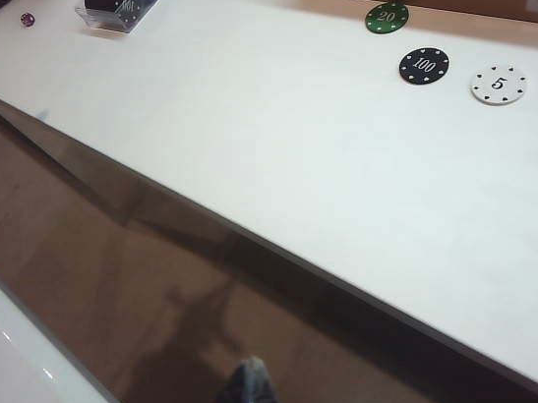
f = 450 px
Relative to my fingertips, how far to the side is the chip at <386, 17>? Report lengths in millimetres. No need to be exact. Something like 86mm right.
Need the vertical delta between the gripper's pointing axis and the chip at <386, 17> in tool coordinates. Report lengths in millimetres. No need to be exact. Go 5mm up.
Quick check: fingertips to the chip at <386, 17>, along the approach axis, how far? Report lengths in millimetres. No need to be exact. Roughly 369mm ahead of the tips.
